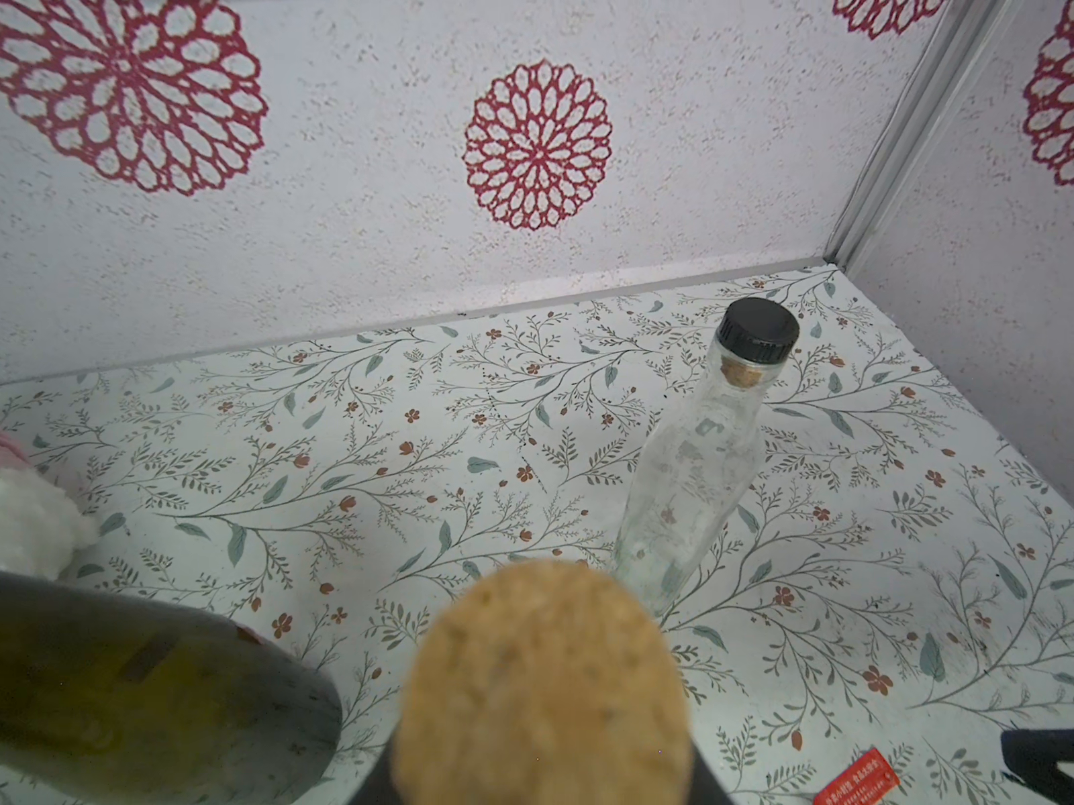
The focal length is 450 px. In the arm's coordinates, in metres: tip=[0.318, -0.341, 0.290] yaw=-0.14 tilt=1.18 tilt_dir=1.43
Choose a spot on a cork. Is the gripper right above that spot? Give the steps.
Cork: pixel (487, 736)
Where the gripper would land: (539, 760)
Error right in the image: about -0.008 m
Error up in the image: about -0.016 m (measured parallel to the ground, though from here the point appears above the landing spot)
Image right, in the arm's axes = (cos(yaw), sin(yaw)) = (cos(-0.14), sin(-0.14)) = (0.990, -0.140)
Image up, in the arm's axes = (-sin(yaw), cos(yaw)) = (0.140, 0.990)
Move = error right * image right + error up * image up = -0.008 * (0.990, -0.140) + (-0.016) * (0.140, 0.990) = (-0.010, -0.015) m
Target = tip + move = (0.318, -0.341) + (-0.010, -0.015) = (0.308, -0.356) m
Distance to move = sqrt((-0.010)^2 + (-0.015)^2) = 0.018 m
Lined up (within 0.02 m)? 0.018 < 0.02, so yes
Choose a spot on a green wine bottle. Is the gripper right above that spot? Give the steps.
Green wine bottle: pixel (133, 700)
Where the gripper would land: (539, 760)
Error right in the image: about -0.156 m
Error up in the image: about 0.005 m
Image right, in the arm's axes = (cos(yaw), sin(yaw)) = (cos(-0.14), sin(-0.14)) = (0.990, -0.140)
Image up, in the arm's axes = (-sin(yaw), cos(yaw)) = (0.140, 0.990)
Move = error right * image right + error up * image up = -0.156 * (0.990, -0.140) + 0.005 * (0.140, 0.990) = (-0.154, 0.027) m
Target = tip + move = (0.318, -0.341) + (-0.154, 0.027) = (0.164, -0.314) m
Distance to move = sqrt((-0.154)^2 + 0.027^2) = 0.156 m
Lined up (within 0.02 m)? 0.156 >= 0.02, so no
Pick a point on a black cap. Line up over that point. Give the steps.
Black cap: pixel (760, 328)
Where the gripper would land: (539, 760)
Error right in the image: about 0.091 m
Error up in the image: about 0.121 m
Image right, in the arm's axes = (cos(yaw), sin(yaw)) = (cos(-0.14), sin(-0.14)) = (0.990, -0.140)
Image up, in the arm's axes = (-sin(yaw), cos(yaw)) = (0.140, 0.990)
Move = error right * image right + error up * image up = 0.091 * (0.990, -0.140) + 0.121 * (0.140, 0.990) = (0.107, 0.107) m
Target = tip + move = (0.318, -0.341) + (0.107, 0.107) = (0.425, -0.234) m
Distance to move = sqrt(0.107^2 + 0.107^2) = 0.151 m
Already lined up (within 0.02 m)? 0.151 >= 0.02, so no
